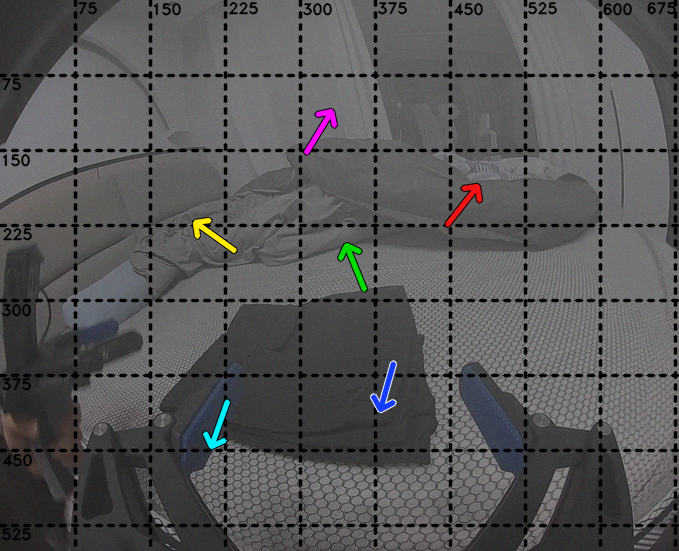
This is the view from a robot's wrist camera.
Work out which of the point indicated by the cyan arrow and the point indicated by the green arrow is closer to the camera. the point indicated by the cyan arrow
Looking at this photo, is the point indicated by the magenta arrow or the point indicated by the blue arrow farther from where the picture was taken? the point indicated by the magenta arrow
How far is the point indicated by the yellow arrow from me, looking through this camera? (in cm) about 82.8 cm
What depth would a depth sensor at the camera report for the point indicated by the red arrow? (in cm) about 54.8 cm
